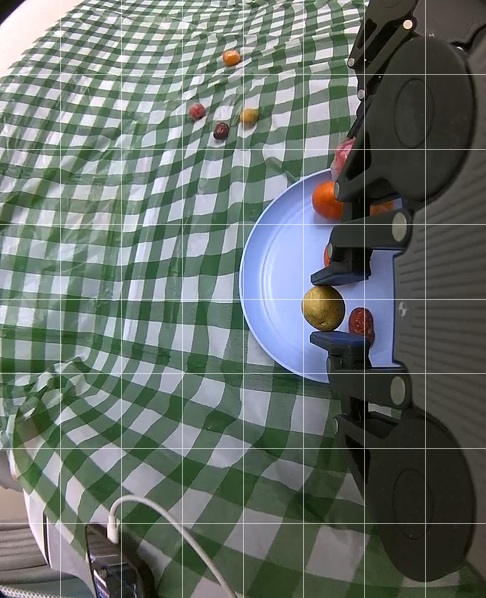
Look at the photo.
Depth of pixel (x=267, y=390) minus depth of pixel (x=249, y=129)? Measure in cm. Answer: -9.2
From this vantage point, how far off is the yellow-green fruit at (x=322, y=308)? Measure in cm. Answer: 13.9
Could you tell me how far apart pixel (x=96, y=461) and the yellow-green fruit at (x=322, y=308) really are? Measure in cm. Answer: 26.0
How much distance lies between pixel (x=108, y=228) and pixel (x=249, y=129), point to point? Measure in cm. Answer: 29.3
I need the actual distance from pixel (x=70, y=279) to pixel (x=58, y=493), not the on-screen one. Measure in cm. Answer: 34.3
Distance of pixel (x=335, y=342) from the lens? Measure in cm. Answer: 10.6
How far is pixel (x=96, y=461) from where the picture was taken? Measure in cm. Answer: 22.0
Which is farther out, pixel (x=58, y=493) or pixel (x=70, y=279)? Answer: pixel (x=70, y=279)
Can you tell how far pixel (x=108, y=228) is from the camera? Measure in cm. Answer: 43.9
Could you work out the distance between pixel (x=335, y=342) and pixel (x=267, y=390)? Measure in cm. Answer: 16.2
